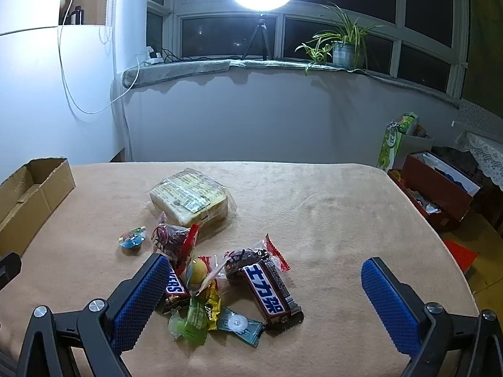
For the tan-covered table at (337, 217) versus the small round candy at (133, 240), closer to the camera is the small round candy.
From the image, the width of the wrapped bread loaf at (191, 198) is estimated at 90 mm.
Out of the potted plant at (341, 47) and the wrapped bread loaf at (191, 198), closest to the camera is the wrapped bread loaf.
